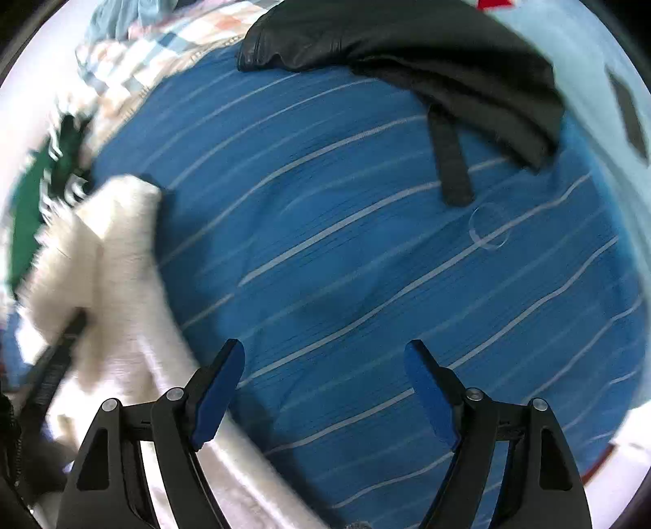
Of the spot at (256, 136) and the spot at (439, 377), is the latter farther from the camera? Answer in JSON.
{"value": false}
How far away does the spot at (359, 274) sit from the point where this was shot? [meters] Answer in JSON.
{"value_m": 0.172}
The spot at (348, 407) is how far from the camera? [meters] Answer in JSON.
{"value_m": 0.158}
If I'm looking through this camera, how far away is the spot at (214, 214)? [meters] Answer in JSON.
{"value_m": 0.197}
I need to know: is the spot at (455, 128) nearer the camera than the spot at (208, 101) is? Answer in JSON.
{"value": true}
